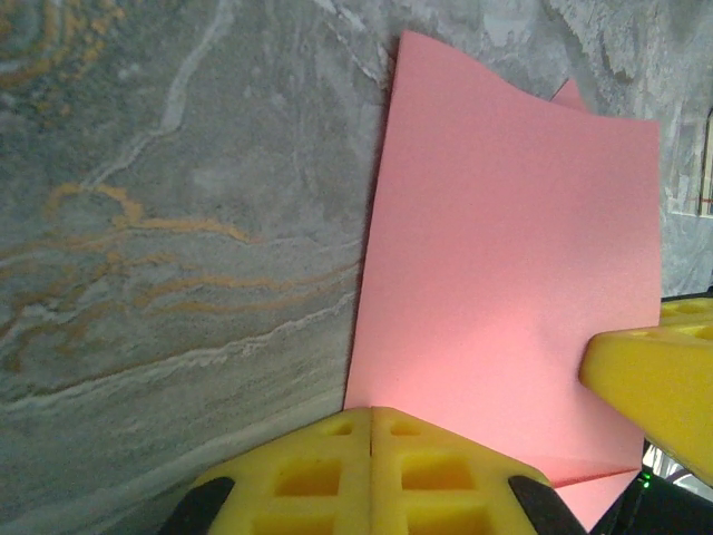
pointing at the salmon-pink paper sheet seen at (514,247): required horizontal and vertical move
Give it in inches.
right 1.4, then up 1.2
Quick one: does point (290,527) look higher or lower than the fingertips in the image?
lower
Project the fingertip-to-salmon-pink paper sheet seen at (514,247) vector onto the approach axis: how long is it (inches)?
1.2
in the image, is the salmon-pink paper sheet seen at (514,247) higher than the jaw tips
yes
